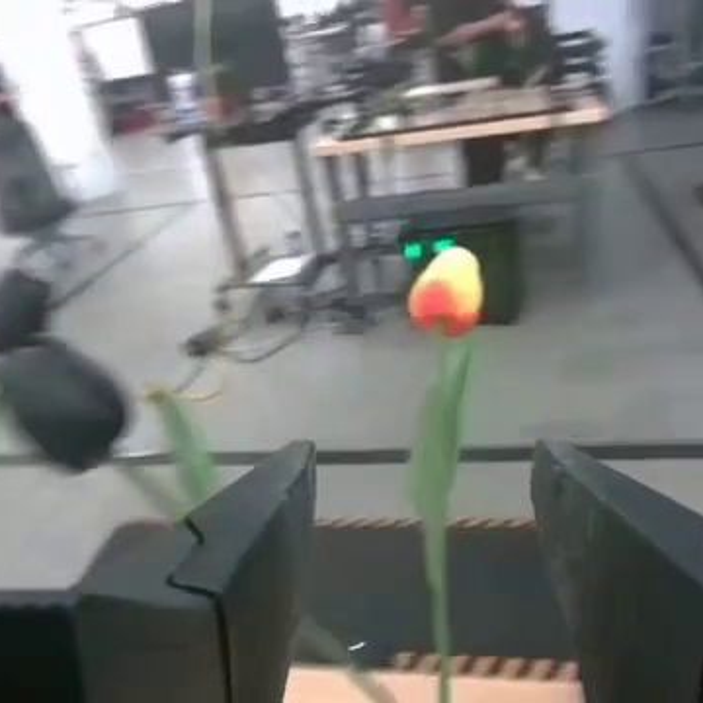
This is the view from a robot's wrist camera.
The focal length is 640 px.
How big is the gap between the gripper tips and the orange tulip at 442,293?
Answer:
19.5 cm.
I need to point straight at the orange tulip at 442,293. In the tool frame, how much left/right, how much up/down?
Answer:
Right: 2.5 cm, then down: 2.3 cm.
